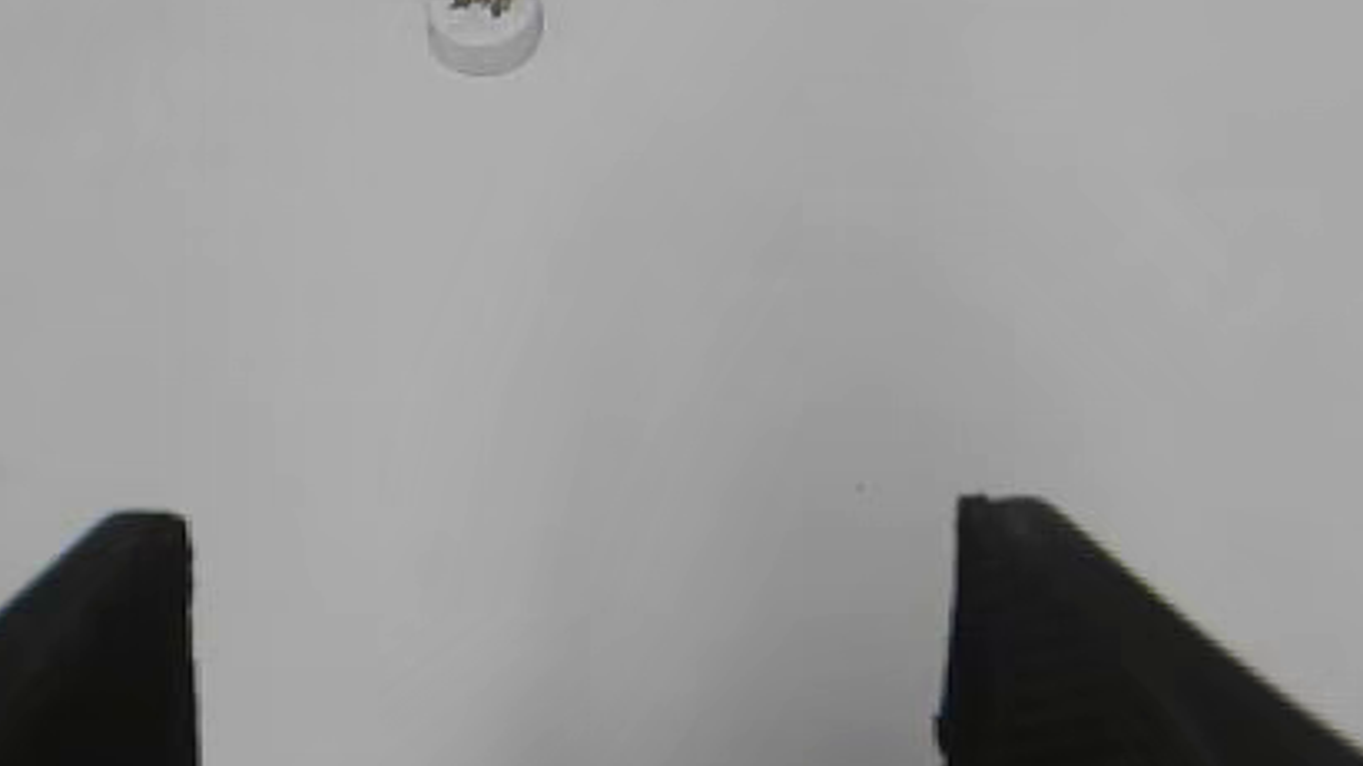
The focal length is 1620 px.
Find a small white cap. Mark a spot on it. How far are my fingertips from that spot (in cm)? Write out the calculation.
Where the fingertips would meet: at (582, 627), depth ≈ 12.1 cm
Small white cap: at (482, 8), depth ≈ 43.0 cm
Forward = object depth - fingertip depth = 43.0 - 12.1 = 30.9 cm
Right of the fingertips ≈ -2.9 cm
Down from the fingertips ≈ -9.9 cm
Distance = √(forward² + right² + down²) = √(30.9² + (-2.9)² + (-9.9)²) = 32.6 cm
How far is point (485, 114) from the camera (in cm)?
42.5
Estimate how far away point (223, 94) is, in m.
0.425
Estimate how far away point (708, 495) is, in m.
0.373
